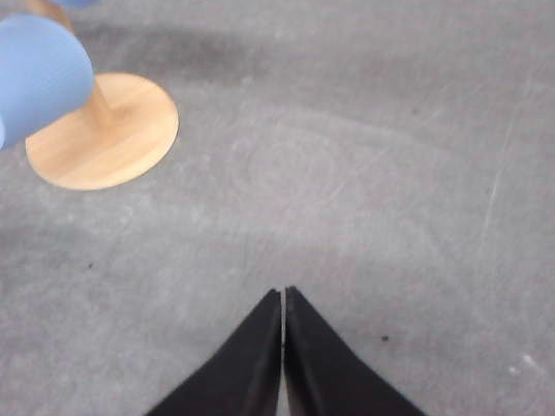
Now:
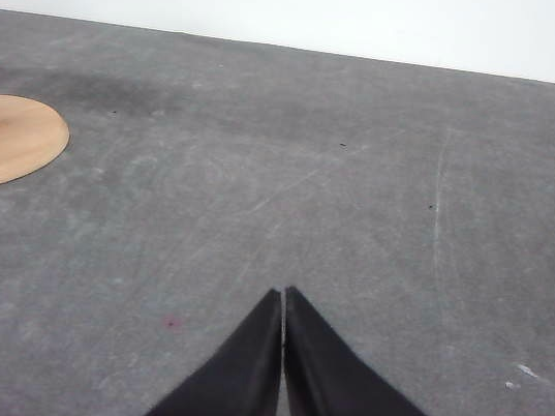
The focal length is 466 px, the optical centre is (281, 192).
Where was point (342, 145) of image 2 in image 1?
[414, 112]
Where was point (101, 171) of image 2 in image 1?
[208, 158]
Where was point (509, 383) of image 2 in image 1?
[511, 369]
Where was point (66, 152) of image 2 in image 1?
[179, 138]
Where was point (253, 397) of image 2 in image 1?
on the gripper
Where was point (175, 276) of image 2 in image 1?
[271, 268]
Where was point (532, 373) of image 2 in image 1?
[533, 361]
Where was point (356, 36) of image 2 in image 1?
out of view
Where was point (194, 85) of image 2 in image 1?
[277, 34]
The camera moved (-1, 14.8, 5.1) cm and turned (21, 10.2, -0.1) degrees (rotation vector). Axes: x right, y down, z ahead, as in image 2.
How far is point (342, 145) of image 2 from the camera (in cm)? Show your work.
Match in image 1: (414, 112)
Lens distortion: small
Without the rotation = (414, 112) rotated by (-21, -10.2, 0.1) degrees = (327, 285)
Disparity in y = 285 - 145 = 140 px
Pixels from centre = 285 - 192 = 93 px
Depth = (focal length × move down - pixels from centre × move ahead) / disparity = (466 × 14.8 - 93 × 5.1) / 140 = (6896.8 - 474.3) / 140 = 6422.5 / 140 = 45.9 cm
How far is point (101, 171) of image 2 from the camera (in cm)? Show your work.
Match in image 1: (208, 158)
Lens distortion: small
Without the rotation = (208, 158) rotated by (-21, -10.2, 0.1) degrees = (113, 336)
Disparity in y = 336 - 171 = 165 px
Pixels from centre = 336 - 192 = 144 px
Depth = (focal length × move down - pixels from centre × move ahead) / disparity = (466 × 14.8 - 144 × 5.1) / 165 = (6896.8 - 734.4) / 165 = 6162.4 / 165 = 37.3 cm
